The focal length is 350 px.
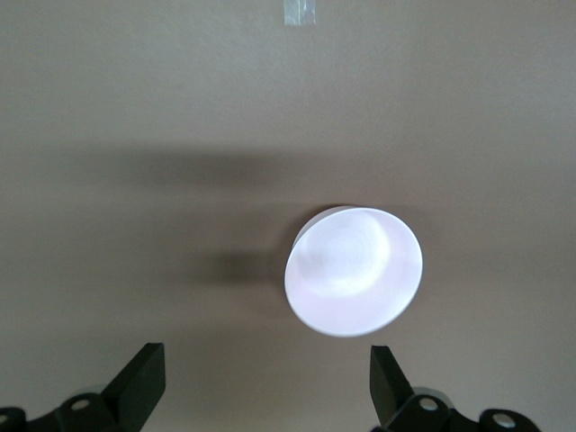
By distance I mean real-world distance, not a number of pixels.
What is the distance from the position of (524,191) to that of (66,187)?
41.1cm

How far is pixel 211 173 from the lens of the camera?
0.952 ft

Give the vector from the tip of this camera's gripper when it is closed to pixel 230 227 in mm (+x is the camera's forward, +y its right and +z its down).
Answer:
(145, -43, -56)

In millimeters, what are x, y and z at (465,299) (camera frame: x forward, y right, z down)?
(371, 187, 85)

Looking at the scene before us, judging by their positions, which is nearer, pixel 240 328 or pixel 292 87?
pixel 292 87

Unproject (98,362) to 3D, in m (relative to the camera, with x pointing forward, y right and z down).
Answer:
(0.335, -0.187, 0.138)

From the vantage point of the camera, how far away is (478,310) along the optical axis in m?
0.378

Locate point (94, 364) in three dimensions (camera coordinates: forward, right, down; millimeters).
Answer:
(336, -191, 141)

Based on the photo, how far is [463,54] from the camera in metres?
0.284

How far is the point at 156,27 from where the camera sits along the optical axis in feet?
0.811

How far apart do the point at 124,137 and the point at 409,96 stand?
0.762ft

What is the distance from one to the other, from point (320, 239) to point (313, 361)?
0.141 m

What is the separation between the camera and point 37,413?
344mm

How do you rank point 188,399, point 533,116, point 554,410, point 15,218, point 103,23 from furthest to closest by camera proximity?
1. point 554,410
2. point 188,399
3. point 533,116
4. point 15,218
5. point 103,23

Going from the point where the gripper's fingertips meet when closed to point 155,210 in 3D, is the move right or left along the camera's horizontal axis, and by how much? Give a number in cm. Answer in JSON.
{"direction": "left", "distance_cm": 10.4}

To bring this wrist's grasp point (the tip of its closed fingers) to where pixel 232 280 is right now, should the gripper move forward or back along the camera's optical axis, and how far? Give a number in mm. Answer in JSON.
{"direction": "forward", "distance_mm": 162}

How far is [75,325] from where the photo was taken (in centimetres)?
31.9

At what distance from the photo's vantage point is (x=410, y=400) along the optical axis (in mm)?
109

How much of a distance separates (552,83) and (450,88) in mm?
95

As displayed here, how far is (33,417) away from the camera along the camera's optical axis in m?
0.343

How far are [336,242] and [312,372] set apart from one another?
0.154 metres

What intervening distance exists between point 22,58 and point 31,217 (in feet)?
0.394

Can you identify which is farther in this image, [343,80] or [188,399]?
[188,399]

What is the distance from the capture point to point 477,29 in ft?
0.910

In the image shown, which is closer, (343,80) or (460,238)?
(343,80)

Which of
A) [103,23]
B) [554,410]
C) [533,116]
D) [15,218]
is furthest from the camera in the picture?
[554,410]

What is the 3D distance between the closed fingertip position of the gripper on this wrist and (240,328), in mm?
189
